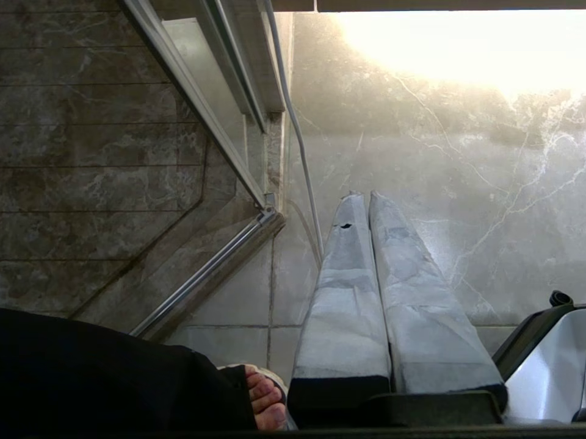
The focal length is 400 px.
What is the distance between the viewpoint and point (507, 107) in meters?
0.610

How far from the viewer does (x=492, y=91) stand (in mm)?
618

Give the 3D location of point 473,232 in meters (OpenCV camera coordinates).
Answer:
(0.266, 0.019, 0.562)

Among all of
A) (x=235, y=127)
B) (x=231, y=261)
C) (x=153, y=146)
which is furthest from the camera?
(x=153, y=146)

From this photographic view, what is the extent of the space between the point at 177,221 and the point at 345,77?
34.7 centimetres

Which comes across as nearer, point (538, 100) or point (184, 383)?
point (184, 383)

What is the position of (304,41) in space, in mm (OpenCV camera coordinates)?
(19, -296, 657)

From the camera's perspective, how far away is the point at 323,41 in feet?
2.152

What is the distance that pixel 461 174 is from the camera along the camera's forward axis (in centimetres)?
58.7

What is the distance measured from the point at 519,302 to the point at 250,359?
0.382 meters

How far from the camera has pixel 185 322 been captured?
559 millimetres

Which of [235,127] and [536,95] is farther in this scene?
[536,95]

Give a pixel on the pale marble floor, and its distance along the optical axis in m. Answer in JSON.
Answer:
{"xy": [491, 183], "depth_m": 0.580}

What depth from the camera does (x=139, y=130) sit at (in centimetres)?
63.8

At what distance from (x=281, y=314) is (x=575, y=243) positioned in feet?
1.444

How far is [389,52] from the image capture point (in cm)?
64.6

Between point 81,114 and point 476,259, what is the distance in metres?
0.644

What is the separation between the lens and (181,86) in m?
0.268
